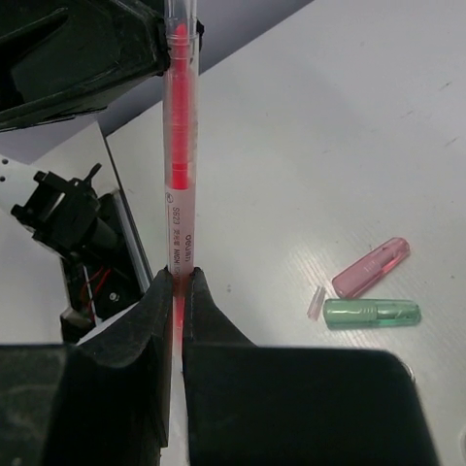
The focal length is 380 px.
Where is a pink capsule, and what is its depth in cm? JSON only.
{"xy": [366, 272], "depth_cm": 37.7}
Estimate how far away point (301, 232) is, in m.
0.440
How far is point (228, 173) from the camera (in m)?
0.529
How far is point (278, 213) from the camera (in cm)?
46.5
